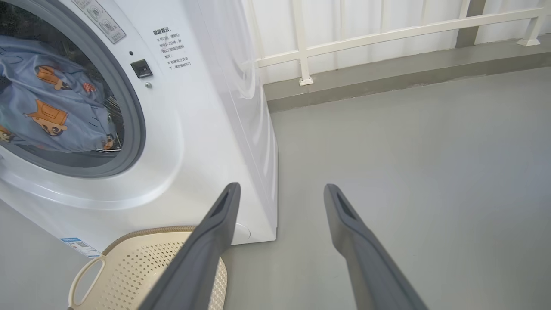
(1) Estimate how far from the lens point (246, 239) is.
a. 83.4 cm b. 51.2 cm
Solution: b
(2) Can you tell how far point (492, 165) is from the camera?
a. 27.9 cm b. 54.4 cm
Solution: b
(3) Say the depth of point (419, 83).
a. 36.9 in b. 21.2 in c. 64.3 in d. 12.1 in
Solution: a
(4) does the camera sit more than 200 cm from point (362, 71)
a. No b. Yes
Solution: a
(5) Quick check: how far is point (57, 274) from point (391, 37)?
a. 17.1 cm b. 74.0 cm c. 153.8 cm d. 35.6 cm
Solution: c
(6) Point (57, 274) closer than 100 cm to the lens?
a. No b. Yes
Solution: b
